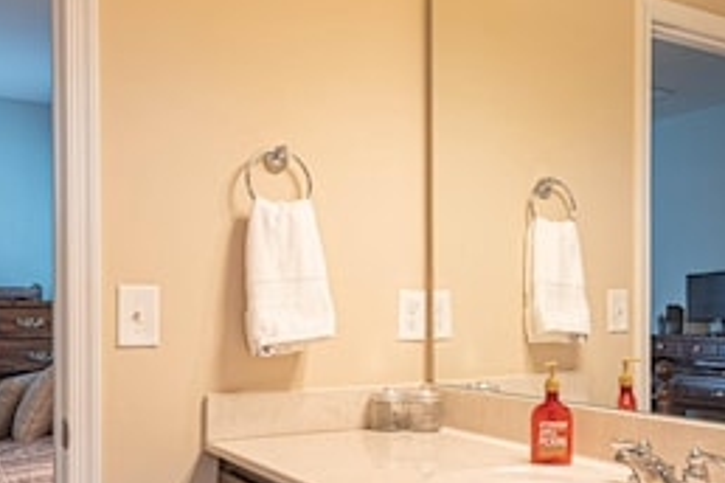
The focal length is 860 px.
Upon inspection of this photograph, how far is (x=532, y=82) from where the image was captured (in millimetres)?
1965

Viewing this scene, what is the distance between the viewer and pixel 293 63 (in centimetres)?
195

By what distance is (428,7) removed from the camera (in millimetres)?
2136

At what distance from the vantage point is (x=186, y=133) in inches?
71.6

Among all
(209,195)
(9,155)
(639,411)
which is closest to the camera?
(639,411)

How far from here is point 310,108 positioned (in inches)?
77.5

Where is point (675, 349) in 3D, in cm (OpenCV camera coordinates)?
(58, 20, 151)

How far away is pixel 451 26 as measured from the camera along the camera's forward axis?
2.10 meters

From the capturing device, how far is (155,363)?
1.75 metres

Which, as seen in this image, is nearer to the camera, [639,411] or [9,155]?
[639,411]

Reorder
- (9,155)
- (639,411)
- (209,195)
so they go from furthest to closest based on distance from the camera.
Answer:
(9,155) > (209,195) > (639,411)

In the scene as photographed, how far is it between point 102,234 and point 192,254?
0.18m

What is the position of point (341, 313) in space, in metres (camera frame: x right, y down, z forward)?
(-0.04, 0.17, 1.97)

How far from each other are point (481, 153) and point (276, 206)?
52 centimetres

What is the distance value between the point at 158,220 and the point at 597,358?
0.93 m

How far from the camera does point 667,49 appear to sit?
5.20 feet

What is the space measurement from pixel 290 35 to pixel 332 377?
2.52 feet

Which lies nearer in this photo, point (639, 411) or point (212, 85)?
point (639, 411)

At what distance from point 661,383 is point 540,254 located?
462 millimetres

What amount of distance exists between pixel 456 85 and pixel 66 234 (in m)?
0.96

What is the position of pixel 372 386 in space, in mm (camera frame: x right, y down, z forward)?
(28, 343, 1987)

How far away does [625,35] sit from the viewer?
5.57 feet

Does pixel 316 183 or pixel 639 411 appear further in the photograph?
pixel 316 183
